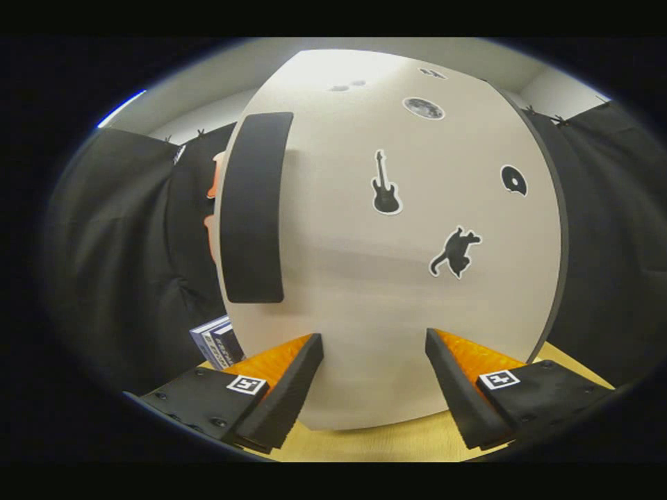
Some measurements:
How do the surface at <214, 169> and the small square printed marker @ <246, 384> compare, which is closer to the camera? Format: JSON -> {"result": "small square printed marker @ <246, 384>"}
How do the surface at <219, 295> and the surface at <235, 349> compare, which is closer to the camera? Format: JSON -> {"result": "surface at <235, 349>"}
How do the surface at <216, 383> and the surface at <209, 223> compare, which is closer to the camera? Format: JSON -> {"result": "surface at <216, 383>"}
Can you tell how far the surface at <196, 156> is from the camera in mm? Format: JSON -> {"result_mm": 933}
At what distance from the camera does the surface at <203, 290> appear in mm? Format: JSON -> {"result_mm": 916}
